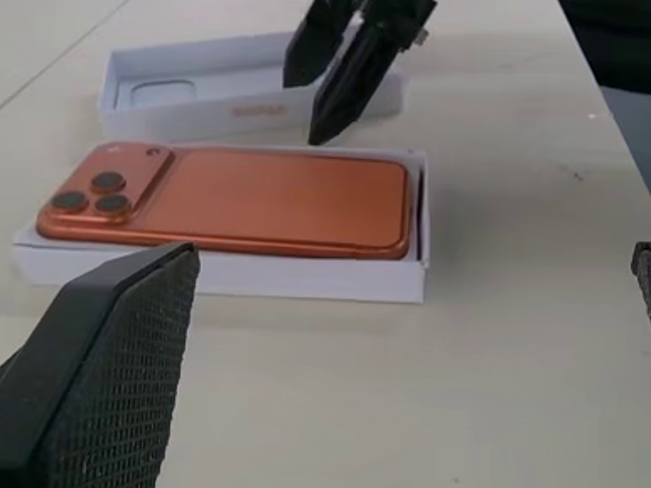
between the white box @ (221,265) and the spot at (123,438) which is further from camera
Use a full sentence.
Out of the white box @ (221,265) and the spot at (123,438), the one further from the camera is the white box @ (221,265).
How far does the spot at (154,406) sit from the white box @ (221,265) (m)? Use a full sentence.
The distance of the white box @ (221,265) from the spot at (154,406) is about 0.187 meters.
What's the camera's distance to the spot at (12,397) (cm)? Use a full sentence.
Measured from the camera, the spot at (12,397) is 6.4 centimeters away.
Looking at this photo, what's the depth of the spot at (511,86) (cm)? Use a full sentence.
The range from the camera to the spot at (511,86) is 42.8 centimeters.
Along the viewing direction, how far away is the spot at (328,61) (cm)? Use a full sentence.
From the viewpoint of this photo, the spot at (328,61) is 37.3 centimeters away.
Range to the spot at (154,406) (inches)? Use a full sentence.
The distance from the camera to the spot at (154,406) is 3.3 inches.
